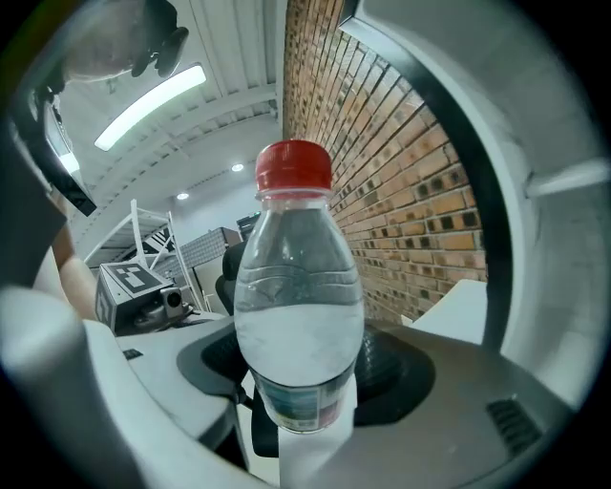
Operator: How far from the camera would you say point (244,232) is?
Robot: 423.9 cm.
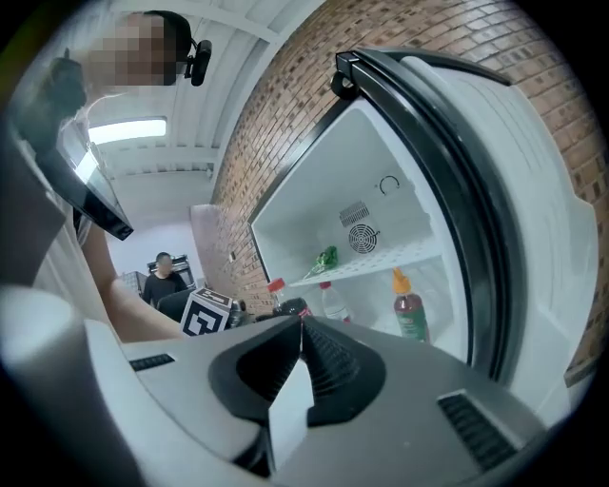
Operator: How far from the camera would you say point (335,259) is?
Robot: 38.4 cm.
